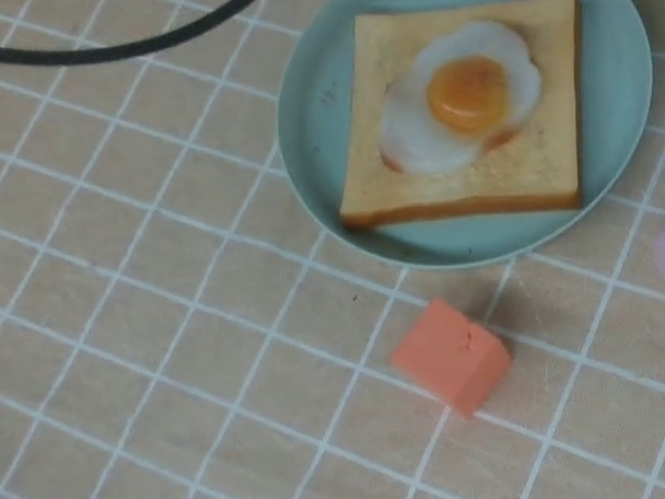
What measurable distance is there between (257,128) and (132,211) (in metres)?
0.082

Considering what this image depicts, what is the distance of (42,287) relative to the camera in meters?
0.566

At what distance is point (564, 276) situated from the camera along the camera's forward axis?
46.4cm

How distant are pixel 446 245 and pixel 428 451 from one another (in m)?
0.102

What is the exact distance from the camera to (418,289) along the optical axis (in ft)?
1.598

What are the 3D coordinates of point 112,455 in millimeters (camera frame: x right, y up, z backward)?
(-109, -103, -508)

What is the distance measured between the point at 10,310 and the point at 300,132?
7.33 inches

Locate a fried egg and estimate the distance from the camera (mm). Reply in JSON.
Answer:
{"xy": [463, 94], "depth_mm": 471}

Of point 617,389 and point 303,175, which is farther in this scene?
point 303,175

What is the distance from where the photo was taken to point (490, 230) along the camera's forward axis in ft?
1.571

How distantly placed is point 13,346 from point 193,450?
12.6 centimetres

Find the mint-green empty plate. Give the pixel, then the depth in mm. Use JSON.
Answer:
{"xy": [314, 115], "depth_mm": 534}

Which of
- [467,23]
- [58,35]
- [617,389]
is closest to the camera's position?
[617,389]

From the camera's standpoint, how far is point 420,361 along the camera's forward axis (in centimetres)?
43.0

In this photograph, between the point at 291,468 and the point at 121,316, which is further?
the point at 121,316

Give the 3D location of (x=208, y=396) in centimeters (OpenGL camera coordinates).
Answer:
(-6.1, -7.4, -50.4)

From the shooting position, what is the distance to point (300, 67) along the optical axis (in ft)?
1.764

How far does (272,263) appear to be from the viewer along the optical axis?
1.718 feet

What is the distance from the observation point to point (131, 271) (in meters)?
0.551
